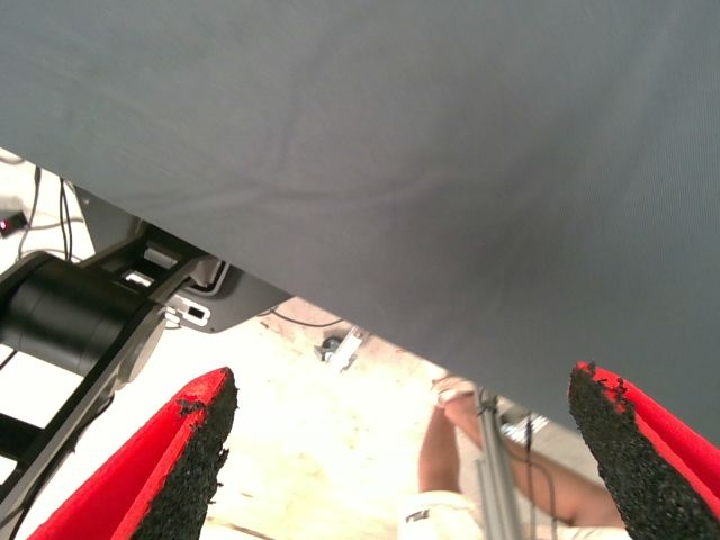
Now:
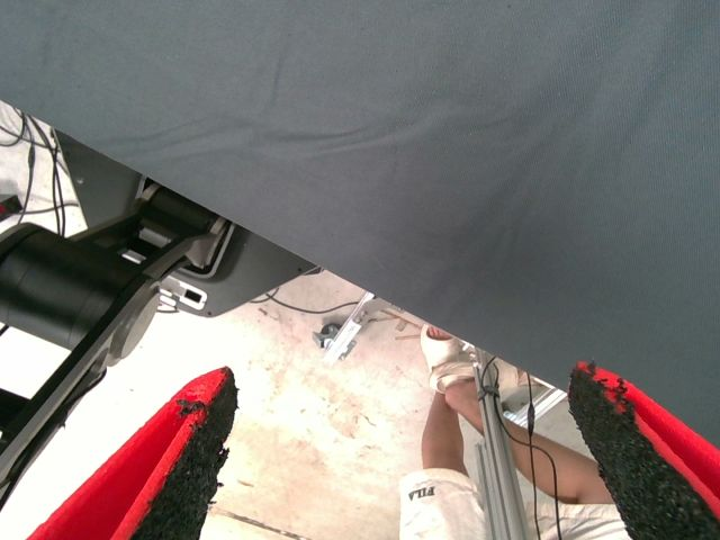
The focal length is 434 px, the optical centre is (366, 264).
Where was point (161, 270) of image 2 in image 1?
[166, 293]
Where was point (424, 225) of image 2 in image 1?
[422, 274]
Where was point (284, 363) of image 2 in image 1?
[285, 376]
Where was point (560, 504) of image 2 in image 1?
[557, 525]
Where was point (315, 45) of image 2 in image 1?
[320, 114]
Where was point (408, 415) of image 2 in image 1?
[409, 427]
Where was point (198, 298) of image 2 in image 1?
[201, 315]
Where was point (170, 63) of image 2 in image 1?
[185, 129]
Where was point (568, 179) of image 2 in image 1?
[558, 234]
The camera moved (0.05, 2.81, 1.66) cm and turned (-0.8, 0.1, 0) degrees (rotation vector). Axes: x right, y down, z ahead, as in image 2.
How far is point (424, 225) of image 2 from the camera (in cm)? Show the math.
In image 1: (422, 274)
Lens distortion: small
Without the rotation = (422, 274) rotated by (0.8, -0.1, 0) degrees = (421, 268)
Parallax in y = 268 - 225 = 43 px
Pixels from centre = 268 - 264 = 4 px
Depth = (focal length * move down - pixels from centre * move ahead) / parallax = (434 * 2.81 - 4 * 1.66) / 43 = (1219.54 - 6.64) / 43 = 1212.9 / 43 = 28.2 cm
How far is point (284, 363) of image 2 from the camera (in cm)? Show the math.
In image 1: (285, 376)
Lens distortion: small
Without the rotation = (285, 376) rotated by (0.8, -0.1, 0) degrees = (285, 370)
Parallax in y = 370 - 363 = 7 px, too small to triangulate
Estimated depth ≈ 157.9 cm
